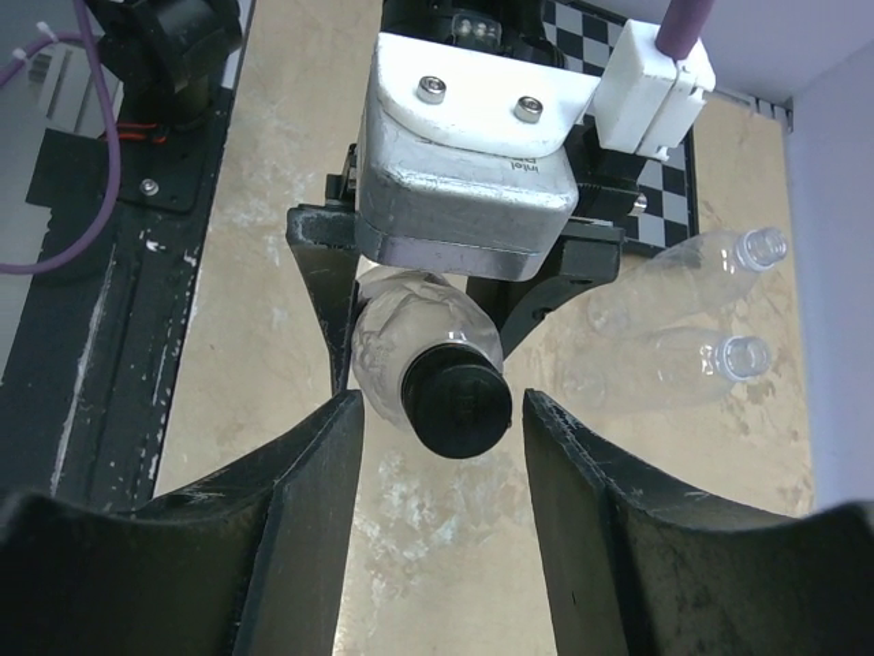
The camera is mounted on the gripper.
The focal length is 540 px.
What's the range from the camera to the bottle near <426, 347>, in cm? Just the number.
16.8
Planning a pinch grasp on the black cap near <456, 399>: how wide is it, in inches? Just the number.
1.1
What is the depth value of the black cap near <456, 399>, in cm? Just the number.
14.9
